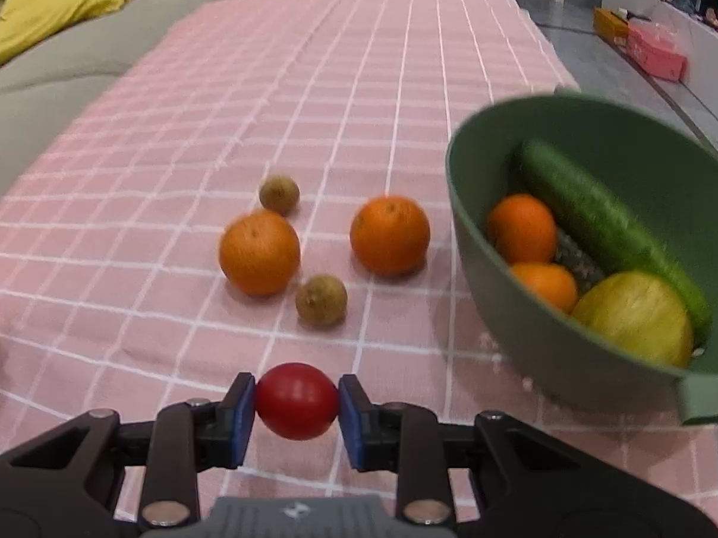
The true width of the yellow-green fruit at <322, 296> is 2.8 cm.
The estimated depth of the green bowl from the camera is 21.7 cm.
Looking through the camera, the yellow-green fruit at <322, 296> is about 23.5 cm away.
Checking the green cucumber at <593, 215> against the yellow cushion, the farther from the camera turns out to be the yellow cushion.
